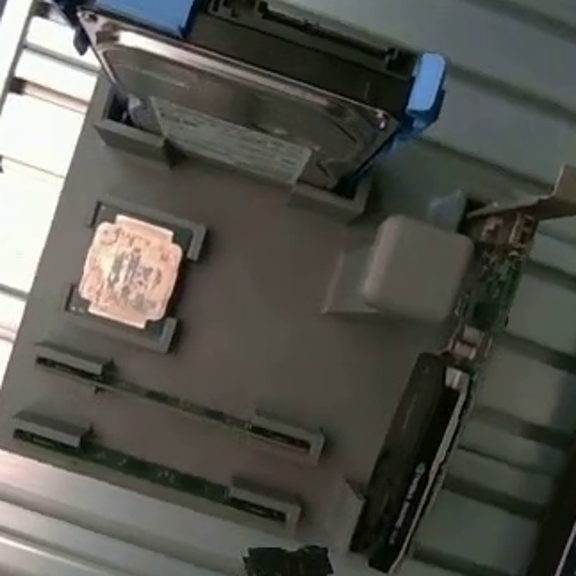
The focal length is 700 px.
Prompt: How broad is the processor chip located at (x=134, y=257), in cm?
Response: 4 cm

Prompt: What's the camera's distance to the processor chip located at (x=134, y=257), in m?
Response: 0.33 m

